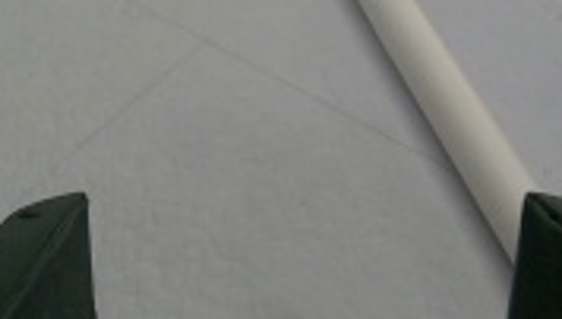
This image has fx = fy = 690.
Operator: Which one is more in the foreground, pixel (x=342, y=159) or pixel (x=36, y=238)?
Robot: pixel (x=36, y=238)
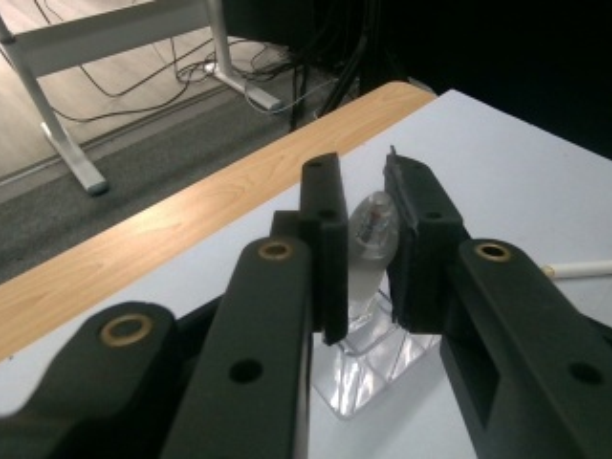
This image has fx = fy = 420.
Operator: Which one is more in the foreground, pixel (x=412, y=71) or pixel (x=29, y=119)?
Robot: pixel (x=412, y=71)
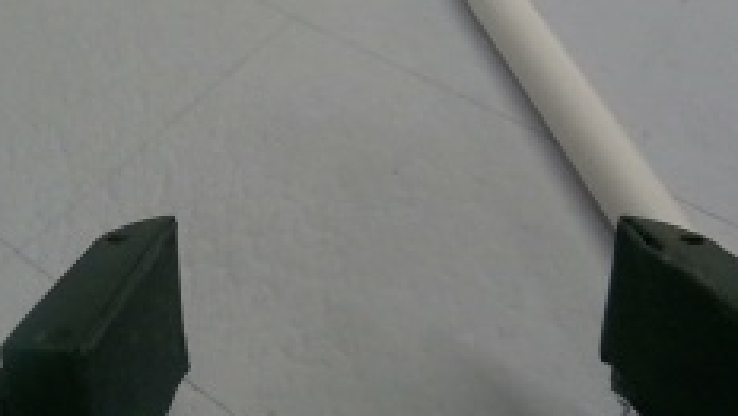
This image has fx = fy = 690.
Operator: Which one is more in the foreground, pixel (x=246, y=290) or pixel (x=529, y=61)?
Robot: pixel (x=246, y=290)
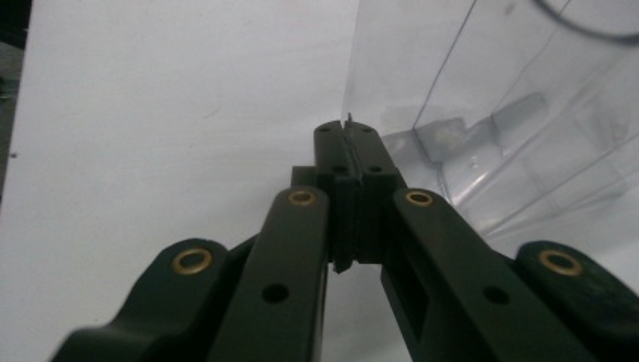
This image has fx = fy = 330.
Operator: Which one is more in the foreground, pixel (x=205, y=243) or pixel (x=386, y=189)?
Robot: pixel (x=205, y=243)
